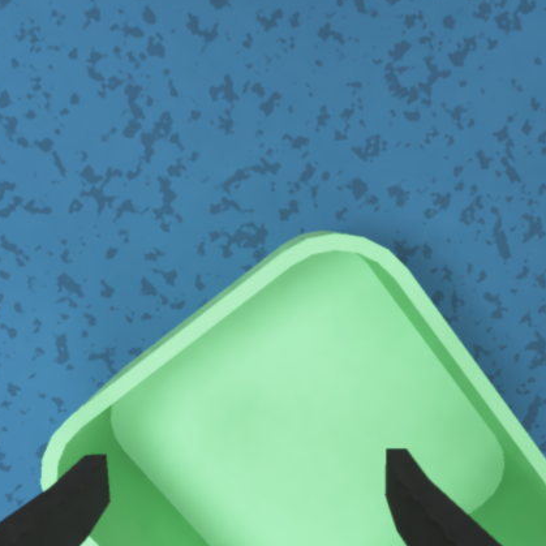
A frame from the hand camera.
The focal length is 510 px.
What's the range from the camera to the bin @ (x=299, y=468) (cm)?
21.1
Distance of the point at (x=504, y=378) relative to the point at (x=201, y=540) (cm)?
14.5
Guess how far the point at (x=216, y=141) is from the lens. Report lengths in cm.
20.1
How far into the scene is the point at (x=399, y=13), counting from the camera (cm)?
19.5
